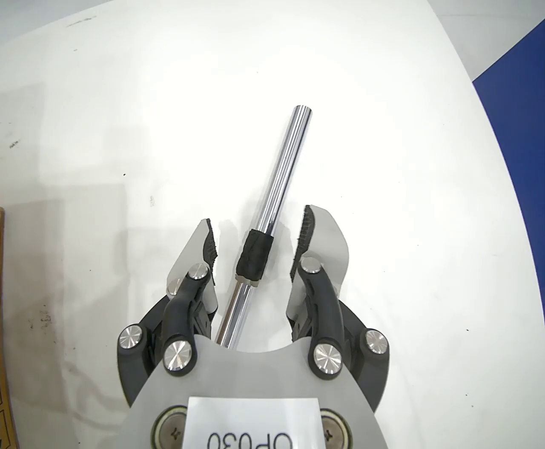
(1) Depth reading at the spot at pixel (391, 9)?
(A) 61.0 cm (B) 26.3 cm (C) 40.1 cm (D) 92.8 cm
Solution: D
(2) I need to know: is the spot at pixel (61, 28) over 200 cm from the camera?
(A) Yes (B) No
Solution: B
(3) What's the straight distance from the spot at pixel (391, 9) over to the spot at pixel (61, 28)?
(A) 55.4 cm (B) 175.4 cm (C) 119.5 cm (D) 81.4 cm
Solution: B
